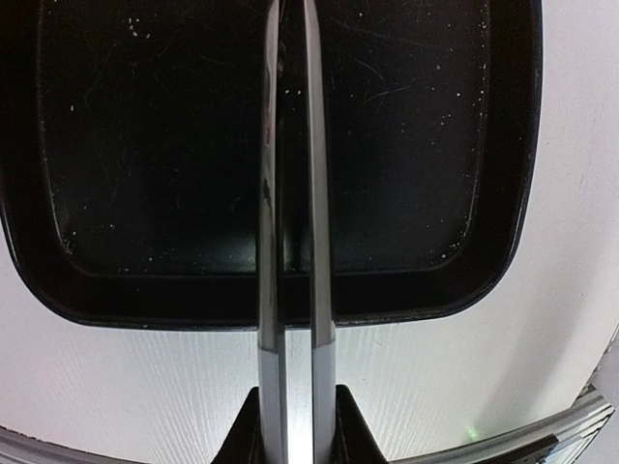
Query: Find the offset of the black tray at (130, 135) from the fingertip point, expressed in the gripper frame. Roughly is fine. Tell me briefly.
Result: 7 cm to the left, 7 cm up and 7 cm forward.
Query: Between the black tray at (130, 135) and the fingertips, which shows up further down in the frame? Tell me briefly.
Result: In the frame, the fingertips appear further down.
